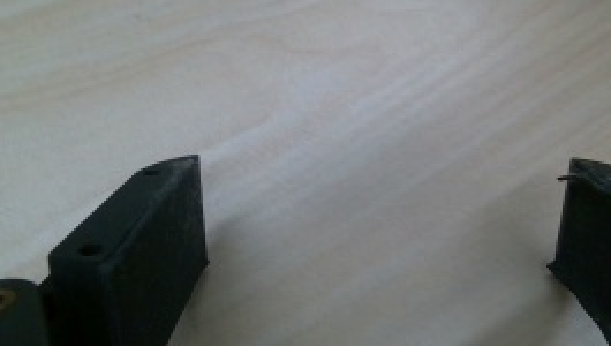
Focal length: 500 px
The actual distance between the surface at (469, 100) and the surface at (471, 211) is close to 2.9cm.
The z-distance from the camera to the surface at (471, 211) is 10.8cm.
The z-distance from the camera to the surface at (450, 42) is 12.7cm.
